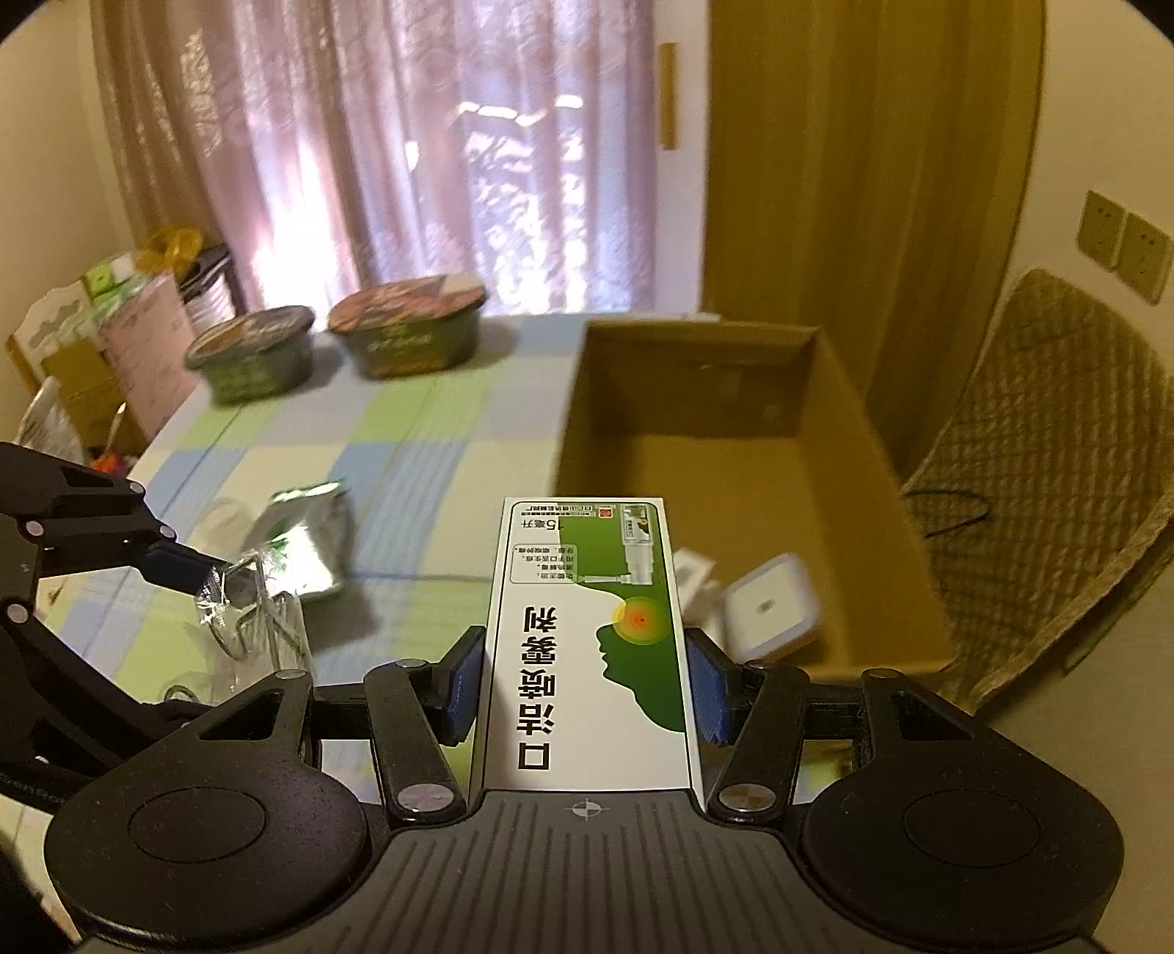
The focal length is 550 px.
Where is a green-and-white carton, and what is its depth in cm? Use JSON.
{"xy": [585, 680], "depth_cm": 12.5}
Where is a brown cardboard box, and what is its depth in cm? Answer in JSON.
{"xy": [743, 425], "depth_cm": 52.2}
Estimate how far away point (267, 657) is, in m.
0.171
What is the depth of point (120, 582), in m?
0.430
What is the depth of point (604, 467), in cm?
51.4
